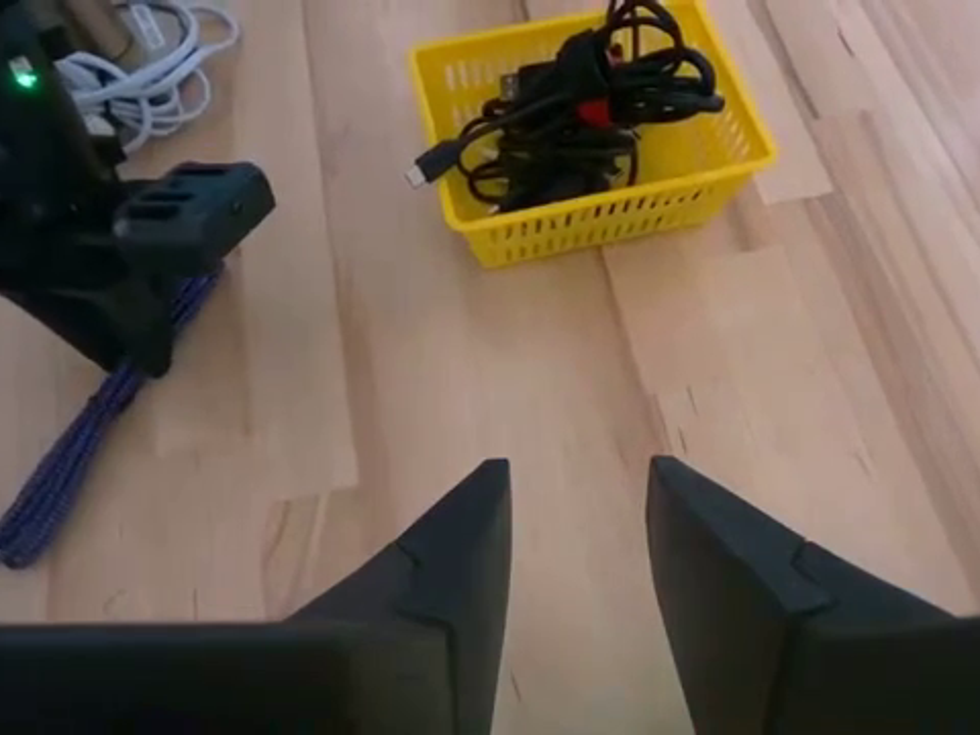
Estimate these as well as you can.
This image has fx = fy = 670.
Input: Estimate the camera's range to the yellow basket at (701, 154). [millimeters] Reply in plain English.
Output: The yellow basket has a depth from the camera of 341 mm.
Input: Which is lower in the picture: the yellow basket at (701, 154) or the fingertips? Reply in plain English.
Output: The fingertips are lower in the picture.
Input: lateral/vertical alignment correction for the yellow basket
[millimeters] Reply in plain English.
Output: To aim the arm at the yellow basket, jog it 81 mm to the right and 41 mm up.
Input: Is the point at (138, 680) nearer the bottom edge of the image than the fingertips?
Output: Yes.
